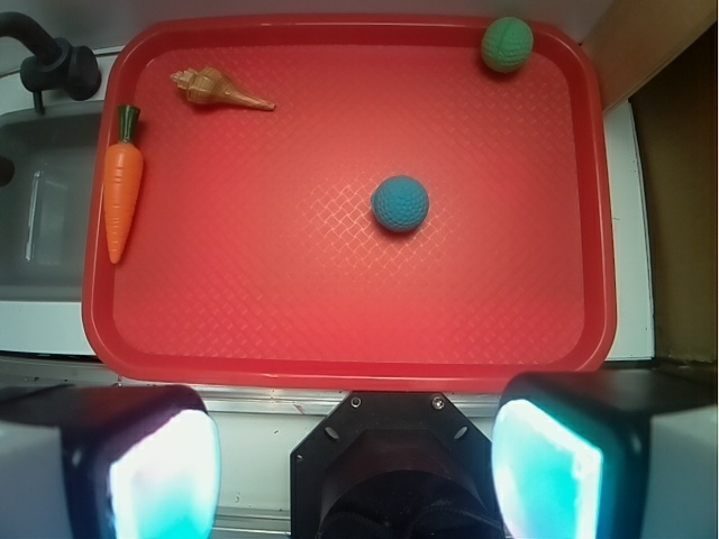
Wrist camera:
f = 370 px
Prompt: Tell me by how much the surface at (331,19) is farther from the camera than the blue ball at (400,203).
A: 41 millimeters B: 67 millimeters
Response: A: 41 millimeters

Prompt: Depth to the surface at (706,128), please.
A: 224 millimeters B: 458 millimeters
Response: A: 224 millimeters

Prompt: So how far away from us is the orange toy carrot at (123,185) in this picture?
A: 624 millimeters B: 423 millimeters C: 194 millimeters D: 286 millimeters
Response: D: 286 millimeters

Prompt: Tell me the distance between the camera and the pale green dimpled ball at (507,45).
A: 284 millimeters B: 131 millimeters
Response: A: 284 millimeters

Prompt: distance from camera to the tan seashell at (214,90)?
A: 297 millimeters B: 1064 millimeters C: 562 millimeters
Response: A: 297 millimeters

